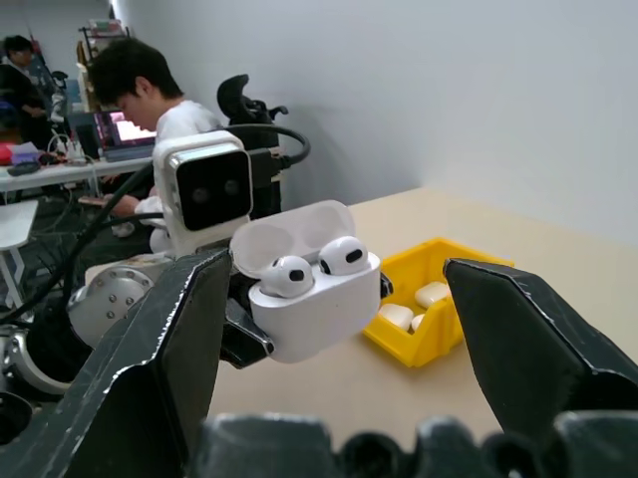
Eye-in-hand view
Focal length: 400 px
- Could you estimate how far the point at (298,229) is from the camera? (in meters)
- Roughly 0.190 m from the viewpoint.
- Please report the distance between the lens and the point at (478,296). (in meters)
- The depth is 0.087 m.
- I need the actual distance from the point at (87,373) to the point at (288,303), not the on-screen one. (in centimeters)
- Approximately 10.3 cm.
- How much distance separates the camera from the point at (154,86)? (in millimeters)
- 1224 mm or so.
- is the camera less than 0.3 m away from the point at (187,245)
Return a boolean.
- True
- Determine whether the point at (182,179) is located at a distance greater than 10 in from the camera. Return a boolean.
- False
